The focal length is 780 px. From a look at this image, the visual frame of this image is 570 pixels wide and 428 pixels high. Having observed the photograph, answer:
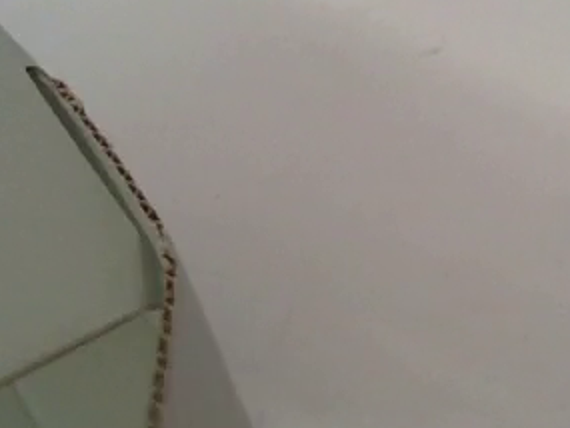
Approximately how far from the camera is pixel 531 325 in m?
0.273

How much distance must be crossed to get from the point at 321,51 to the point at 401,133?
61 mm

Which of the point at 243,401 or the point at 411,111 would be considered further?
the point at 411,111

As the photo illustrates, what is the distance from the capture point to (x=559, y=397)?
0.258m

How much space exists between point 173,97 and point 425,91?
0.115m

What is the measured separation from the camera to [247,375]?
11.46 inches

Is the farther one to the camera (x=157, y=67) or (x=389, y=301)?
(x=157, y=67)

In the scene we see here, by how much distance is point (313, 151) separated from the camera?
33.4 centimetres

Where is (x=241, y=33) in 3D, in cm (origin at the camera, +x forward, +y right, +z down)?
(37.7, -1.9, -8.5)

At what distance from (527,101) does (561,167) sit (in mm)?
36

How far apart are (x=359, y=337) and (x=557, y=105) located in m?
0.128

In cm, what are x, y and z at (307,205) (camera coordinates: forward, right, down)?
(32.1, 1.0, -0.4)

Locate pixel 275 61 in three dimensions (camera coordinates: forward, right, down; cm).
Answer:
(36.4, -0.4, -6.9)

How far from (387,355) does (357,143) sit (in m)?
0.095

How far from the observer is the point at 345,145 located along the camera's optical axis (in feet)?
1.088

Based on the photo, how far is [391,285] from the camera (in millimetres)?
295

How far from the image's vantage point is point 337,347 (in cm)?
28.8

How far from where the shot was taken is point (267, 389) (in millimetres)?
287

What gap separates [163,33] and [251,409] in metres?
0.194

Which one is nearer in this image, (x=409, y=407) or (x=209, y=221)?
(x=409, y=407)

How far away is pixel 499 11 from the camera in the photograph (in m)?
0.348
